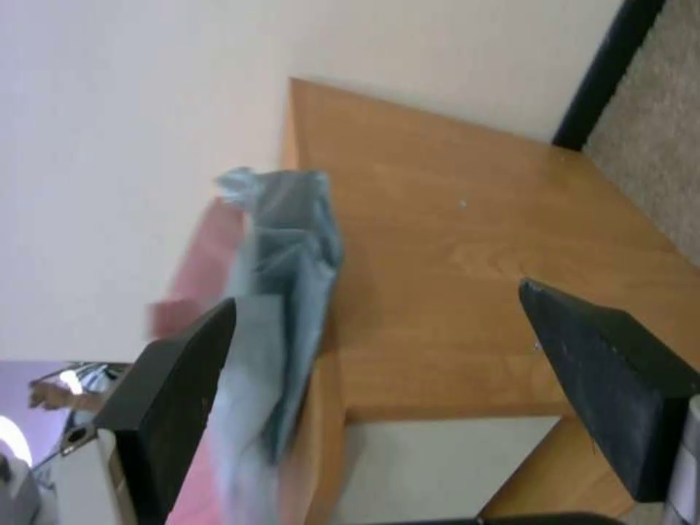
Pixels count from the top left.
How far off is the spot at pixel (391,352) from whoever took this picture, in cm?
21.6 cm.
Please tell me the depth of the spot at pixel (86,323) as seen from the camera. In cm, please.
55.1 cm.
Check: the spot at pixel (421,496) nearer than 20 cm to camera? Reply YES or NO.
NO.
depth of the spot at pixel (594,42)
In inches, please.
20.3 in.
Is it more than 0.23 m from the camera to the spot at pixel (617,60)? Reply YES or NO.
YES.
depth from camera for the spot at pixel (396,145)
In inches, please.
15.6 in.
